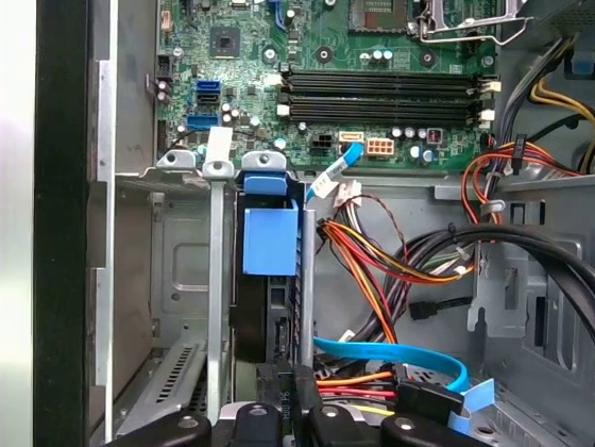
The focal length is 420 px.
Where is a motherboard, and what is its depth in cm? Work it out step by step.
Location: (302, 55)
Endpoints: (157, 65), (495, 65)
Size in the image = 495 − 157 = 338 px
Physical size ≈ 24.6 cm
Distance = focal length × physical size ÷ size in the image = 420 × 24.6 ÷ 338 = 30.6 cm
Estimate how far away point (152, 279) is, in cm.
32.0
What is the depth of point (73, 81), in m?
0.149
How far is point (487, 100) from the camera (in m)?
0.285
